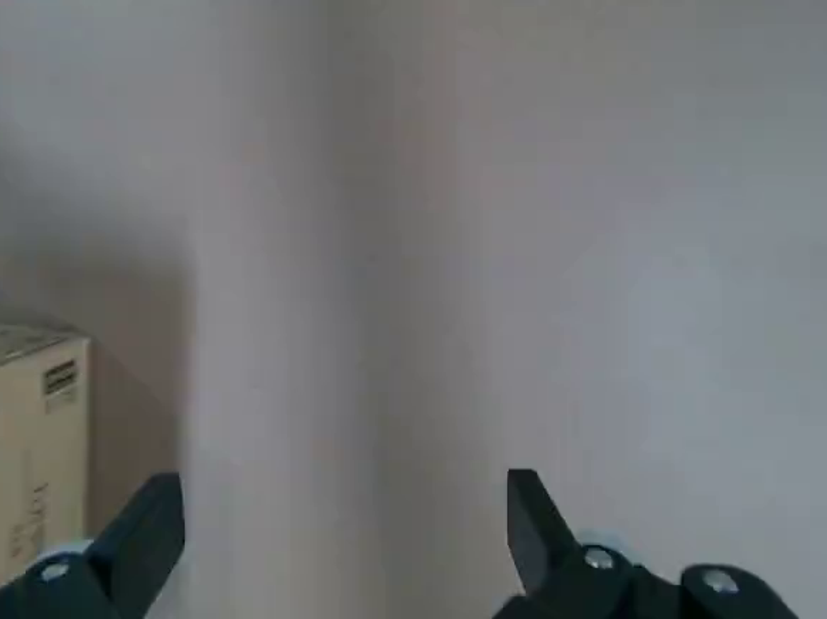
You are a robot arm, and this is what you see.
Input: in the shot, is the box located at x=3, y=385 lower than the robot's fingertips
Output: no
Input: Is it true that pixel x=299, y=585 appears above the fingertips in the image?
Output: no
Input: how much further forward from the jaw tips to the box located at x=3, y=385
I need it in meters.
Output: 0.285
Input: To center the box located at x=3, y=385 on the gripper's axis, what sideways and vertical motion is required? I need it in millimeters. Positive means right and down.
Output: (-301, 65)
